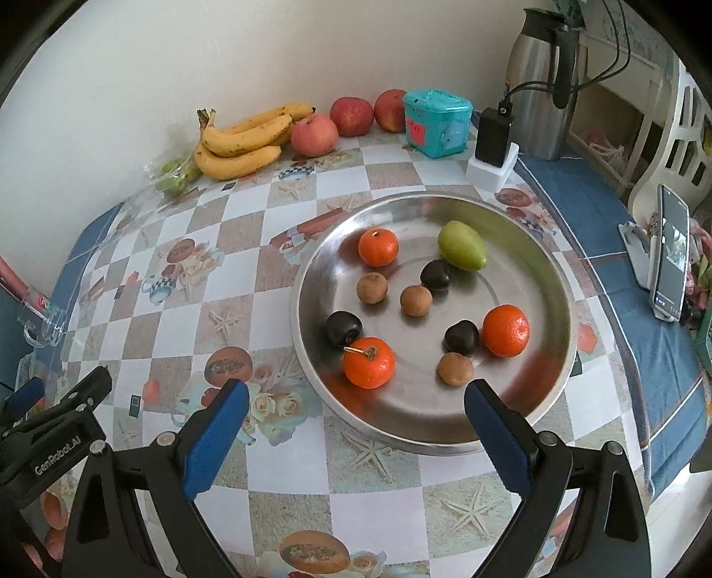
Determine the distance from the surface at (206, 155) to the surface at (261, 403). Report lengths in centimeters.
41.5 centimeters.
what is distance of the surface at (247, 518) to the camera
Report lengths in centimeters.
15.6 centimeters.
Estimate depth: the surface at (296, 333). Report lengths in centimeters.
19.7 centimeters.
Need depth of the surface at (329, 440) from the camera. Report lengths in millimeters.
185 millimeters.
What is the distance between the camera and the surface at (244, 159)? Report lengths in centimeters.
35.9 centimeters.
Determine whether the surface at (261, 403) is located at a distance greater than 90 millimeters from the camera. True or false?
True.
